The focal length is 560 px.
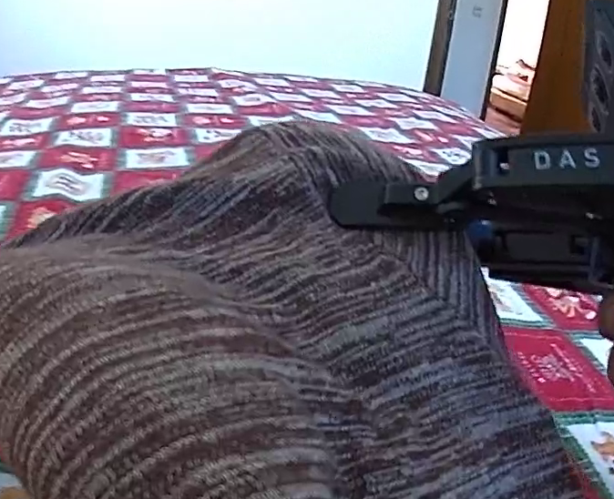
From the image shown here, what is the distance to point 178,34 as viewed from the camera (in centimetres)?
211.1

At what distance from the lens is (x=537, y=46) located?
13.776 ft

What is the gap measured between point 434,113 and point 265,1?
1294 mm

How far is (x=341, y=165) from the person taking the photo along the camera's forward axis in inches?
8.67

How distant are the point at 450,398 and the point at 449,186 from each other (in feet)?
0.23

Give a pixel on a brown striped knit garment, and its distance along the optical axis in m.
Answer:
(213, 397), 0.102 m

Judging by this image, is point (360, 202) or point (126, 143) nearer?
point (360, 202)

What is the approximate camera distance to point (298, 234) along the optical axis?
0.20 metres

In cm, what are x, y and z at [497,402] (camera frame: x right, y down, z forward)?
(6.5, 4.8, 17.5)

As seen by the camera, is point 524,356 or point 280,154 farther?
point 524,356

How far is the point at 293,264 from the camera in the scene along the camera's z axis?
0.19 metres

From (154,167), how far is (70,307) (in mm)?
546

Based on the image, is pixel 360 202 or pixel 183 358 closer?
pixel 183 358

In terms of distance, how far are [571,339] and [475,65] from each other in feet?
14.17

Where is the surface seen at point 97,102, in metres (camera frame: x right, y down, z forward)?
(-0.353, -0.275, 0.916)

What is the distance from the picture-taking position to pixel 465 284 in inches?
7.95

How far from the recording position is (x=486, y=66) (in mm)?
4292

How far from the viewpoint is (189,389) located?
4.02 inches
